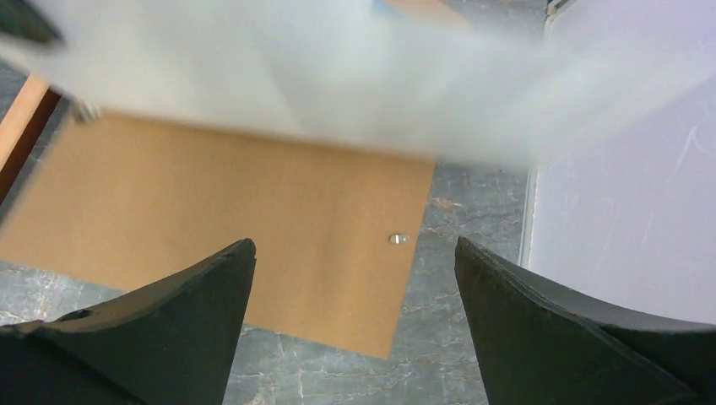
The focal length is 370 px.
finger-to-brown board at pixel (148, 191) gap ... 0.225 metres
